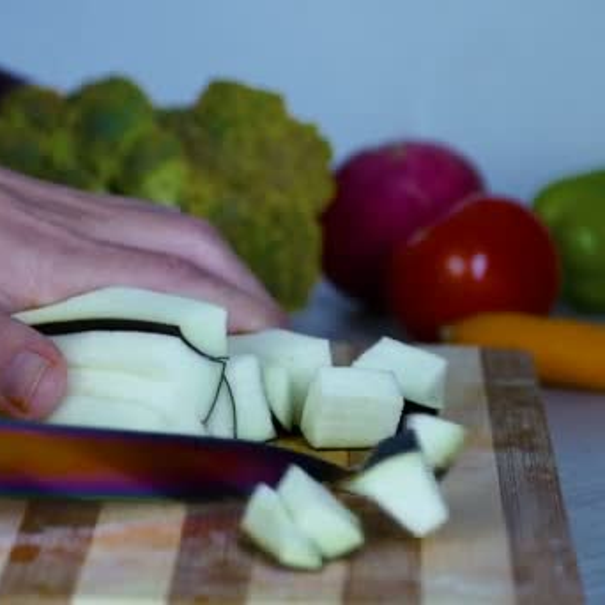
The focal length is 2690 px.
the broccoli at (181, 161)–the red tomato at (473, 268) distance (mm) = 129
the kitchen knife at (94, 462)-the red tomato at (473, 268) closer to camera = kitchen knife
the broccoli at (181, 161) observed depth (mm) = 1035
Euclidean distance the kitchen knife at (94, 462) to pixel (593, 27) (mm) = 624
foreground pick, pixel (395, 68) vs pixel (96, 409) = pixel (96, 409)
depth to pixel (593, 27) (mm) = 1317
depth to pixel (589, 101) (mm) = 1314
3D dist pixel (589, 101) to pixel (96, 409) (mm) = 580
